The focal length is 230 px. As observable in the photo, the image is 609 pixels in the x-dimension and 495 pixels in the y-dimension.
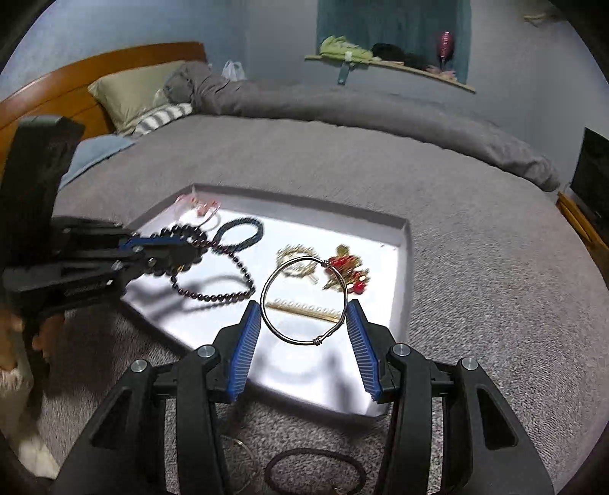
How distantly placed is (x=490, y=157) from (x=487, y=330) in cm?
67.9

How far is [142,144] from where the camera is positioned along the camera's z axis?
65.0 cm

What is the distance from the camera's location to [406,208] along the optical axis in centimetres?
30.7

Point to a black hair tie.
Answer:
[316, 472]

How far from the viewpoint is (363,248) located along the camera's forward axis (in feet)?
0.777

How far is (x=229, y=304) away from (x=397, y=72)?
2284 millimetres

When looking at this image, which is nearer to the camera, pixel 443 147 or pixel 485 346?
pixel 485 346

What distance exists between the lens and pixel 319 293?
0.195 meters

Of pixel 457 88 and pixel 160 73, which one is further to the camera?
pixel 457 88

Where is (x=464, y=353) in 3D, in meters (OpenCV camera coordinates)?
(0.127, 0.081, 0.138)

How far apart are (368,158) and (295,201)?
11.05 inches

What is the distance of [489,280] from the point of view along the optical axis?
198 millimetres

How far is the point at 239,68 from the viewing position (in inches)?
63.83

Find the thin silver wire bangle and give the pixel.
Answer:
[305,301]

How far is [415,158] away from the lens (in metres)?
0.475

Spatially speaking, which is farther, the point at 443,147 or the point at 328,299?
the point at 443,147

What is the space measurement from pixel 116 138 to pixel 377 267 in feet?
3.326

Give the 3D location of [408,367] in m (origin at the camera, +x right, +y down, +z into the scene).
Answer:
(0.036, 0.039, 0.065)

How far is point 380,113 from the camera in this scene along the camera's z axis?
62.6cm
